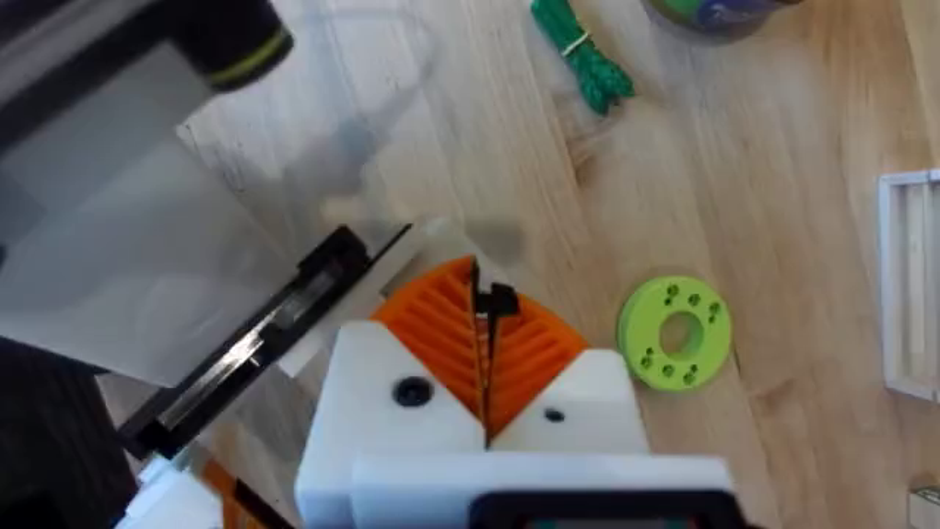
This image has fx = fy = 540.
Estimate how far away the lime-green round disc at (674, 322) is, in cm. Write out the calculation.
Real span ≈ 8.6 cm
Edge pixels: (674, 276), (674, 390)
Apparent span = 390 - 276 = 114 px
Depth = focal length × real span / apparent span = 540 × 8.6 / 114 = 40.7 cm
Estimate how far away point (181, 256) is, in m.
0.139
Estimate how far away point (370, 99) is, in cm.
37.7
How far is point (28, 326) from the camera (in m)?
0.117
